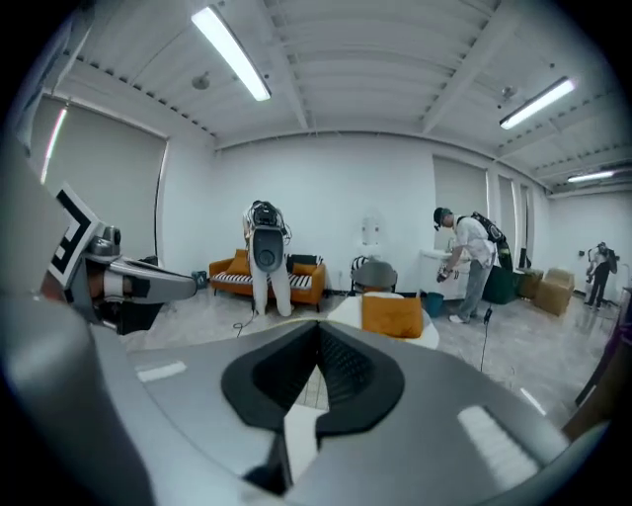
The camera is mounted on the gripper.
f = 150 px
the spot at pixel x=428, y=304 range from camera	1.65 metres
nearest to cam (the spot at pixel x=225, y=210|the spot at pixel x=376, y=180)	the spot at pixel x=376, y=180
distance from camera to the spot at pixel x=407, y=154	2.05 metres
estimated depth of the spot at pixel x=213, y=224	2.66 metres
range the spot at pixel x=428, y=304 to the spot at pixel x=407, y=154	2.37 metres
the spot at pixel x=211, y=192 z distance from camera	2.61 metres
the spot at pixel x=243, y=138 depth estimate	2.27 metres
